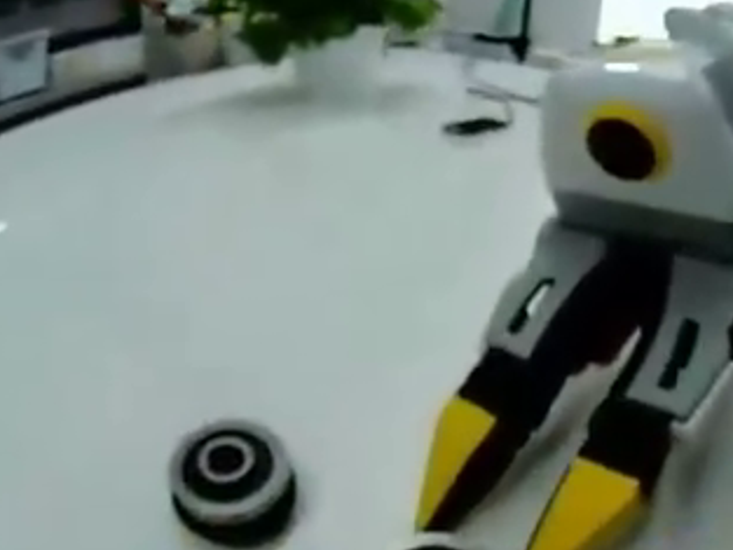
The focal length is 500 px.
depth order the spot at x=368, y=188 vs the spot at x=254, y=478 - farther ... spot at x=368, y=188
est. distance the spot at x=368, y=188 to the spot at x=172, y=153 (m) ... 0.25
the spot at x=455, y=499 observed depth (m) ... 0.15
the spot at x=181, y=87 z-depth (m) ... 0.99
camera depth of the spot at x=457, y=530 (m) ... 0.15
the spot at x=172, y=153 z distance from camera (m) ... 0.52
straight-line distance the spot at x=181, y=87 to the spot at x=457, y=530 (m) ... 1.07
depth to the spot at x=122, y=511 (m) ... 0.15
